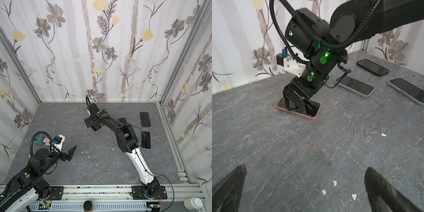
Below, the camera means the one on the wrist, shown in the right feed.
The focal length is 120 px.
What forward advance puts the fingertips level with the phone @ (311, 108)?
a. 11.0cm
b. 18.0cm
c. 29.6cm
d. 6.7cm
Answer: c
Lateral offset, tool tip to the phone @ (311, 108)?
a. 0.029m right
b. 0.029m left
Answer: a
